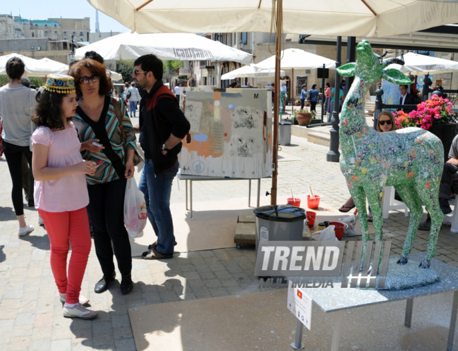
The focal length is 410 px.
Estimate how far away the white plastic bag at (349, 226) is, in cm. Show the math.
Edge pixels: (350, 215), (350, 236)
Real size ≈ 27.2 cm
Apparent size = 236 − 215 = 21 px
Distance = focal length × real size / apparent size = 410 × 27.2 / 21 = 531.0 cm
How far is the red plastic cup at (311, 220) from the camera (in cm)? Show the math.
Edge pixels: (310, 211), (310, 228)
Real size ≈ 22.9 cm
Apparent size = 228 − 211 = 17 px
Distance = focal length × real size / apparent size = 410 × 22.9 / 17 = 552.3 cm
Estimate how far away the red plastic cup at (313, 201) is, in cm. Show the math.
Edge pixels: (314, 195), (314, 209)
Real size ≈ 22.1 cm
Apparent size = 209 − 195 = 14 px
Distance = focal length × real size / apparent size = 410 × 22.1 / 14 = 647.2 cm
